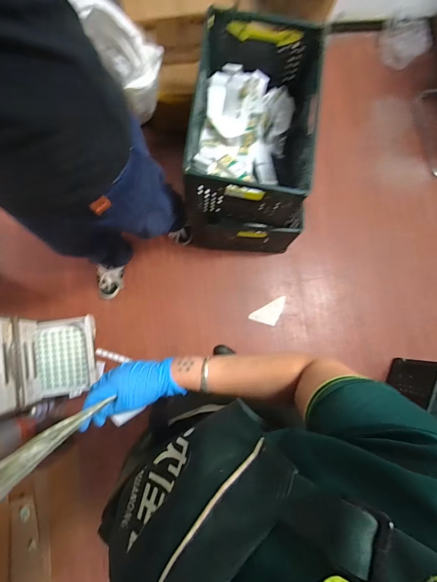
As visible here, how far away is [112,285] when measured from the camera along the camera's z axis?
1.365 meters

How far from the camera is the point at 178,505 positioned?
0.268 m

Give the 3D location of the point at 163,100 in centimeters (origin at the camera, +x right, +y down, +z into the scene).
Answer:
(-25.1, -87.7, 141.6)

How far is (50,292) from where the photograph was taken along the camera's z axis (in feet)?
4.655

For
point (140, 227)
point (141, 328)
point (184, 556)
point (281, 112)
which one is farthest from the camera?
point (141, 328)

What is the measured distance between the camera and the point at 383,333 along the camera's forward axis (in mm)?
1459

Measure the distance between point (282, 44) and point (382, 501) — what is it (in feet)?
4.394

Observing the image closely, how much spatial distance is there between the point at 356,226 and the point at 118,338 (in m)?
1.236

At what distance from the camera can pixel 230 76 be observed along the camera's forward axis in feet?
3.945

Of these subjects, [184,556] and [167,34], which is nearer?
[184,556]

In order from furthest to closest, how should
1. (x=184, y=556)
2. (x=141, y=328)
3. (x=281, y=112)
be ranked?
(x=141, y=328) > (x=281, y=112) > (x=184, y=556)

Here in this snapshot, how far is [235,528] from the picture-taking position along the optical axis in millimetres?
221

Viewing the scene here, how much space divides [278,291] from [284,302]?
8.2 centimetres

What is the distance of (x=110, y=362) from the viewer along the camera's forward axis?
4.476 feet

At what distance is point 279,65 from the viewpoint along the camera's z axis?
3.839ft

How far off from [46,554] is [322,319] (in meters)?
1.374

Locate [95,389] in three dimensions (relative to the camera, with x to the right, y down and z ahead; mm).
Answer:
(-181, 145, 444)

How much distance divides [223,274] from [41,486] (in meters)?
1.073

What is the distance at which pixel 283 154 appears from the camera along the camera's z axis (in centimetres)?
124.4

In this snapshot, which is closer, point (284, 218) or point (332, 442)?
point (332, 442)

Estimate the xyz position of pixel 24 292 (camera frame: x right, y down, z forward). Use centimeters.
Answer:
(-89.7, 0.5, 139.8)

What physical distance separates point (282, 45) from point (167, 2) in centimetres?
49.7

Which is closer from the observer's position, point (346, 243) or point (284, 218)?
point (284, 218)
